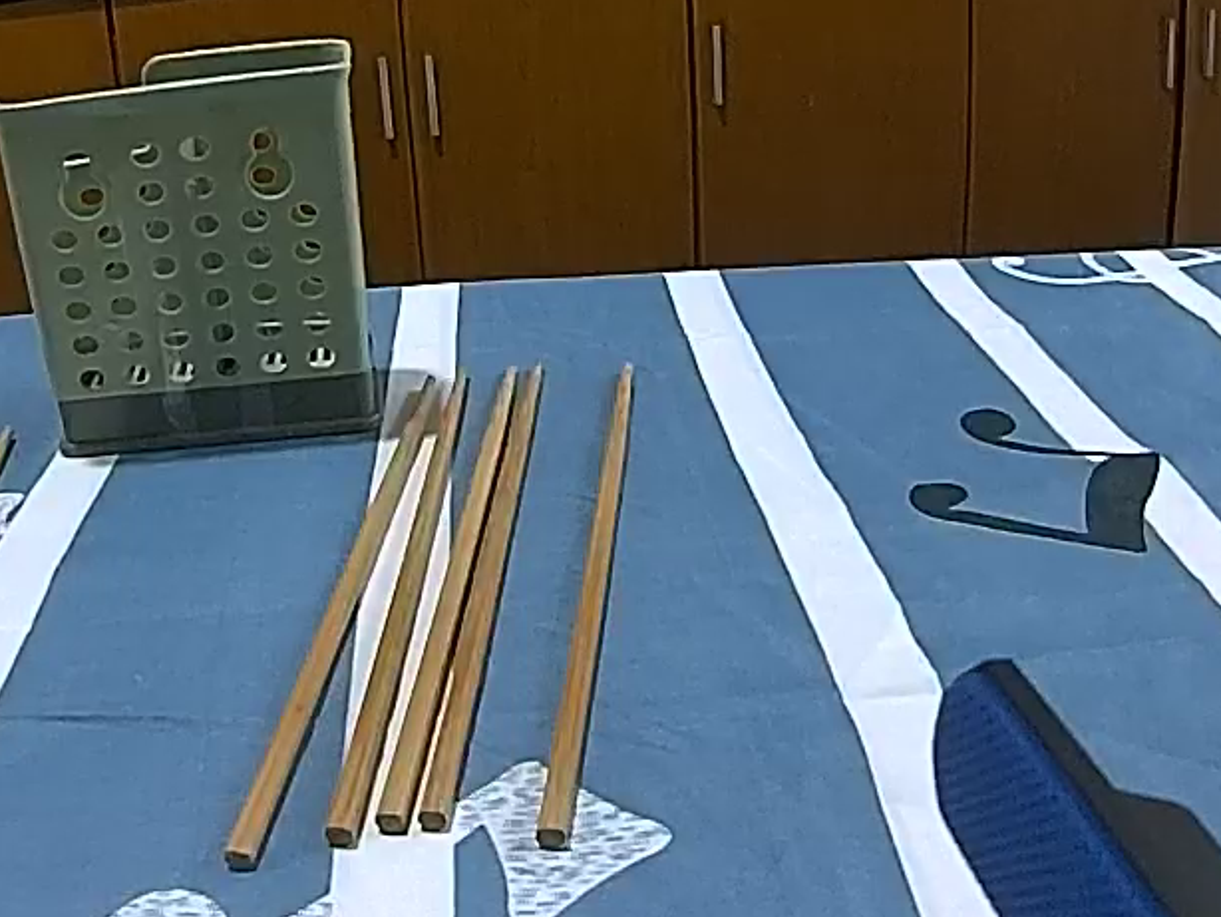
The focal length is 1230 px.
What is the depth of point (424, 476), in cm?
42.8
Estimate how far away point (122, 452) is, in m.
0.472
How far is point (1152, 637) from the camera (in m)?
0.304
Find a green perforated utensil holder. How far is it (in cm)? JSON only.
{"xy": [191, 207], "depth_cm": 43.6}
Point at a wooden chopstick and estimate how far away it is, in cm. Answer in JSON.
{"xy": [611, 476], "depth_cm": 42.0}
